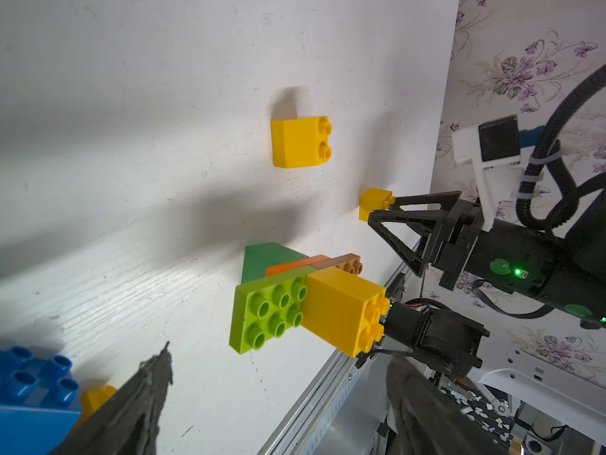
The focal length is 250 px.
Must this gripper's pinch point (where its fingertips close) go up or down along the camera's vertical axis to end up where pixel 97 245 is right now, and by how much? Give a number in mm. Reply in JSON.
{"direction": "up", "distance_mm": 41}

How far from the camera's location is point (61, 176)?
0.097 metres

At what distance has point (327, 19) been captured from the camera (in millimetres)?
207

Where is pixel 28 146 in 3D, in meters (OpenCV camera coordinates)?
(-0.105, -0.029, 0.087)

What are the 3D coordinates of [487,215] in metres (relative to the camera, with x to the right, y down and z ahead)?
(0.173, -0.010, 0.261)

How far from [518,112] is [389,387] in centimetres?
65.5

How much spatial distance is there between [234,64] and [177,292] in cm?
13.6

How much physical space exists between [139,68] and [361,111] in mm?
228

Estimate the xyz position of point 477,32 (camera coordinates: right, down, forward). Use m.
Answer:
(0.341, -0.359, 0.535)

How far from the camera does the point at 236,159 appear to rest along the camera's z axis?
0.546 ft

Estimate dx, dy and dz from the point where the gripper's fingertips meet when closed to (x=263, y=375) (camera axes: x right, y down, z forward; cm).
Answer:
(-3.1, 8.6, 15.3)

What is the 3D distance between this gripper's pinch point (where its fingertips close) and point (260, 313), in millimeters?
36

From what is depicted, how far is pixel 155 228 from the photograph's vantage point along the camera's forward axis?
13.3 cm

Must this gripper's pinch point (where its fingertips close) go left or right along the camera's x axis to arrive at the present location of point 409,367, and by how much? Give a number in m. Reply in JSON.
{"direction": "right", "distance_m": 0.044}

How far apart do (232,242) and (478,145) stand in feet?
0.770

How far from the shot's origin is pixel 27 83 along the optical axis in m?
0.083

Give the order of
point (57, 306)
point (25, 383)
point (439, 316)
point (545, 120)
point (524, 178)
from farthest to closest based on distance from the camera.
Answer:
point (545, 120)
point (439, 316)
point (524, 178)
point (57, 306)
point (25, 383)

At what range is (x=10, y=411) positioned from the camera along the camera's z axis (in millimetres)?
78

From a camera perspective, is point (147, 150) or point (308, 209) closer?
point (147, 150)

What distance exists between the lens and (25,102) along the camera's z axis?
8.4cm

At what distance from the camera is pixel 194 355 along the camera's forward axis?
0.175 metres

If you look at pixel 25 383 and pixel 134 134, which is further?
pixel 134 134

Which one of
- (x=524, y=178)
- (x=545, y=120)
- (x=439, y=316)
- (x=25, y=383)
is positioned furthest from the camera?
(x=545, y=120)

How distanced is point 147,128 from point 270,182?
9.4 cm

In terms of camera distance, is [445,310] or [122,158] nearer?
[122,158]

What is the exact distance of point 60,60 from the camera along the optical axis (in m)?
0.089

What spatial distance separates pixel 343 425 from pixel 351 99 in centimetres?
52.5
